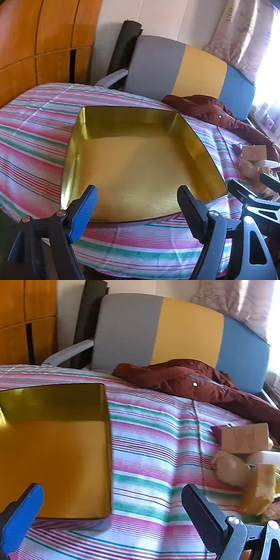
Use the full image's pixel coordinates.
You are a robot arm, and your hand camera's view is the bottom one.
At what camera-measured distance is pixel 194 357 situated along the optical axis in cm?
87.5

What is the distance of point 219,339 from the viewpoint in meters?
0.805

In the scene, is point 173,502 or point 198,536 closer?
point 198,536

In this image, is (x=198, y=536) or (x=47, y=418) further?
(x=47, y=418)

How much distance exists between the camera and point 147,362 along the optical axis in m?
0.940

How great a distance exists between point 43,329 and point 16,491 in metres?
1.297

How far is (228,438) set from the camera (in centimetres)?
27.9

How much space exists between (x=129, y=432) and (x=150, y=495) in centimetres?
12.8

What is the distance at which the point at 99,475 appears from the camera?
0.226m

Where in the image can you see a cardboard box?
[245, 437]

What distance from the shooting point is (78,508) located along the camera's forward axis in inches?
7.04

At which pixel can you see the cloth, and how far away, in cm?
(166,457), 28.0 cm

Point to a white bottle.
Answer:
(274,458)

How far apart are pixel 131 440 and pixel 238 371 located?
2.963 ft

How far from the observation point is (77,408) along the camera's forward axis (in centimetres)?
33.8

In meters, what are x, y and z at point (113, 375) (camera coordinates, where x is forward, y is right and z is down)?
(0.498, -0.078, -0.138)

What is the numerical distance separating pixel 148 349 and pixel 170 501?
0.865m

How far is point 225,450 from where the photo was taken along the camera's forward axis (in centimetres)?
27.3

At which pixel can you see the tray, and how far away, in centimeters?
(38, 463), 21.7 centimeters

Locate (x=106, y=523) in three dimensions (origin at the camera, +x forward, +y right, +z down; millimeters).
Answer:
(143, -32, 107)

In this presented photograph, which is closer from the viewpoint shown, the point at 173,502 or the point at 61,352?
the point at 173,502
